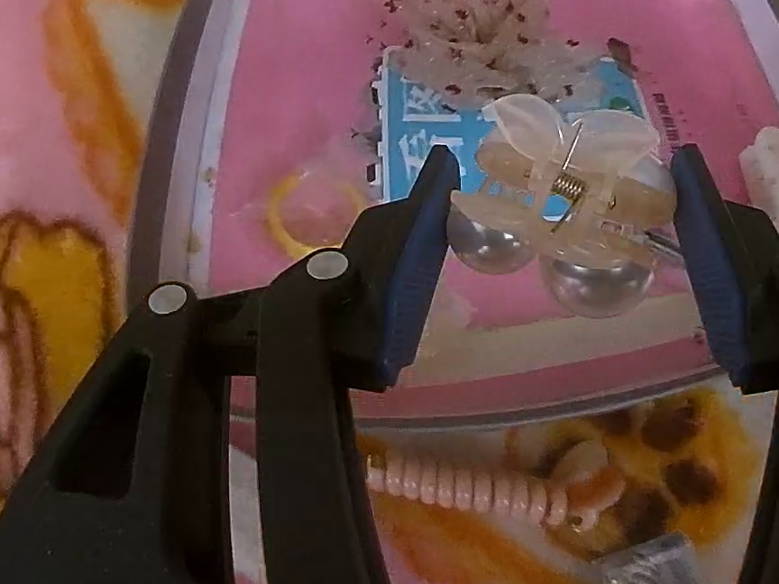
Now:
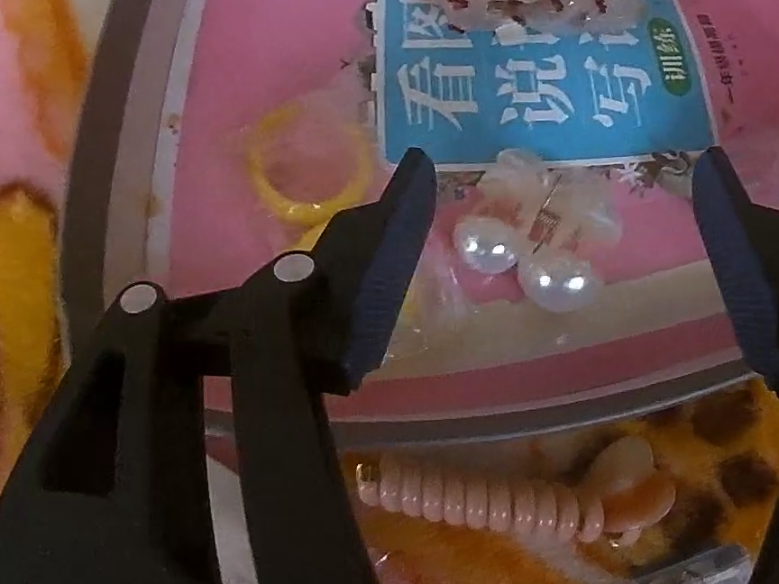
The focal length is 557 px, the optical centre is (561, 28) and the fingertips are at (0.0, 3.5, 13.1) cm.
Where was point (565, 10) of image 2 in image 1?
[539, 94]
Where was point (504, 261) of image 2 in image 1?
[492, 293]
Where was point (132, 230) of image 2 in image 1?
[177, 264]
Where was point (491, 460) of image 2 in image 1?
[475, 455]
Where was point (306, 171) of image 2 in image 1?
[325, 221]
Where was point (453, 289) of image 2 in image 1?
[454, 309]
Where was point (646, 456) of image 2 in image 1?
[602, 456]
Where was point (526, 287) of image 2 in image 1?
[510, 313]
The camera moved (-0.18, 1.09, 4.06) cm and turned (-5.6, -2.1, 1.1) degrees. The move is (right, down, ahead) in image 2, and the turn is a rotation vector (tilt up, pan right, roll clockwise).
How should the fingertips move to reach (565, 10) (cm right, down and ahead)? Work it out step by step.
Same point in image 1: (539, 94)
Lens distortion: small
Corrected for the turn = (539, 94) rotated by (5.6, 2.1, -1.1) degrees = (560, 39)
Disparity in y = 39 − 10 = 29 px
Pixels from centre = 39 − 28 = 11 px
Depth = (focal length × move down − pixels from centre × move ahead) / disparity = (557 × 1.09 − 11 × 4.06) / 29 = (607.13 − 44.66) / 29 = 562.47 / 29 = 19.4 cm
Right of the camera = (x − centre x) × depth / focal length = (565 − 561) × 19.4 / 557 = 0.1 cm
Down from the camera = (y − centre y) × depth / focal length = (10 − 28) × 19.4 / 557 = -0.6 cm
Offset = (right, down, depth) − fingertips = (0.1, -0.6, 19.4) − (0.0, 3.5, 13.1) = (0.1, -4.1, 6.3) cm
Between the fingers? no
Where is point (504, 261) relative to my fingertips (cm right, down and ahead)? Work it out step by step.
Same point in image 1: (492, 293)
Lens distortion: too large to triangulate
Estimated depth ≈ 14.2 cm
Right of the camera ≈ -1.6 cm
Down from the camera ≈ 6.4 cm
Offset = (right, down, depth) − fingertips = (-1.6, 6.4, 14.2) − (0.0, 3.5, 13.1) = (-1.6, 2.9, 1.1) cm
Between the fingers? no
